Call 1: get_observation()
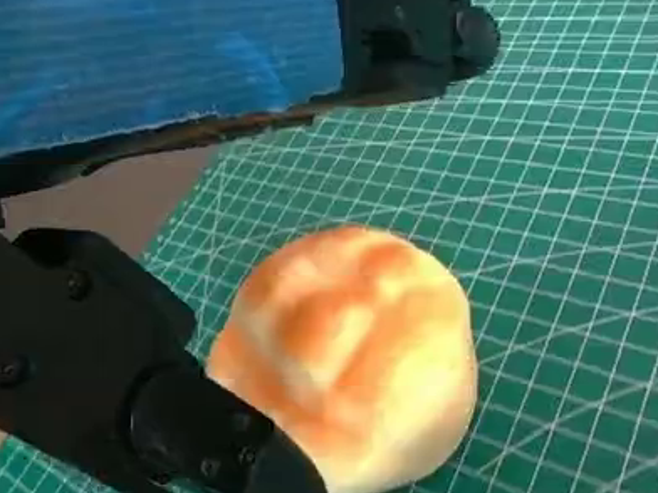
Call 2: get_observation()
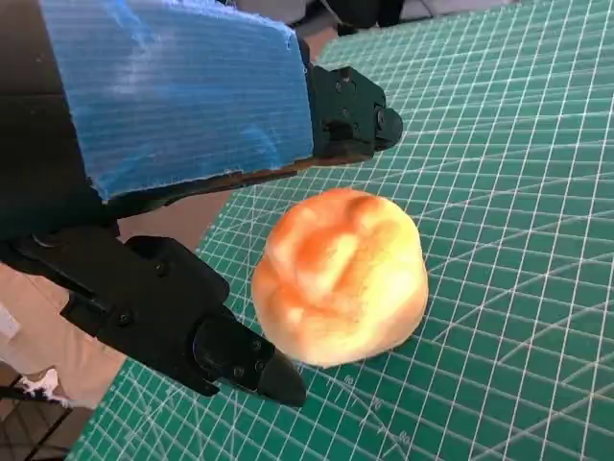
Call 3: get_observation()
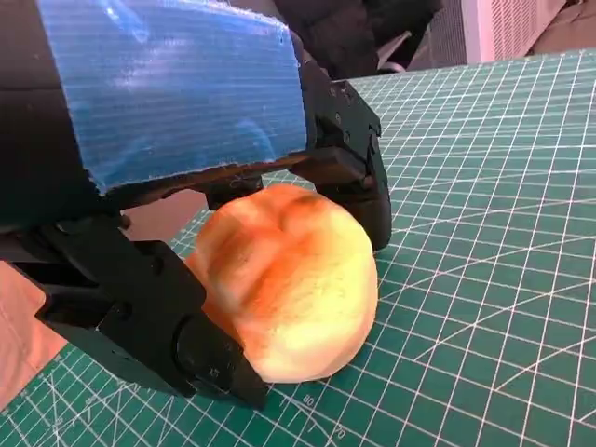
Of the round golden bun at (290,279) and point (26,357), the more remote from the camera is point (26,357).
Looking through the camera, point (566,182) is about sixteen centimetres away.
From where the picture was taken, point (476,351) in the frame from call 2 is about fifteen centimetres away.
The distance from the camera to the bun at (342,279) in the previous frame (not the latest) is fourteen centimetres.
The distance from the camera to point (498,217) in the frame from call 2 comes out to seventeen centimetres.
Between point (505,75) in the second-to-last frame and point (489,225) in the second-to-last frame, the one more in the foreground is point (489,225) in the second-to-last frame.
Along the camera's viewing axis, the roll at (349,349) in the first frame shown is seventeen centimetres out.
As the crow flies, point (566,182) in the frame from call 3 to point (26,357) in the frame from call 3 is seventy-two centimetres.
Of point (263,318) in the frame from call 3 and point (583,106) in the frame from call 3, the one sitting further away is point (583,106) in the frame from call 3.
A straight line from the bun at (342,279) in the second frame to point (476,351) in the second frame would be six centimetres long.
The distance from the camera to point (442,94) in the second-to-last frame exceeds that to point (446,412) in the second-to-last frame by ten centimetres.
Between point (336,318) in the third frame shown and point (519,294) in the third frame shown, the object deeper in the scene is point (519,294) in the third frame shown.
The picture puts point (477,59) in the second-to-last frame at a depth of twenty-four centimetres.
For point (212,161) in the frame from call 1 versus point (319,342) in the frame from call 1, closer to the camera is point (319,342) in the frame from call 1.
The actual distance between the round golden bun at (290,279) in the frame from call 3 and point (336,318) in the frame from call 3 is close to two centimetres.
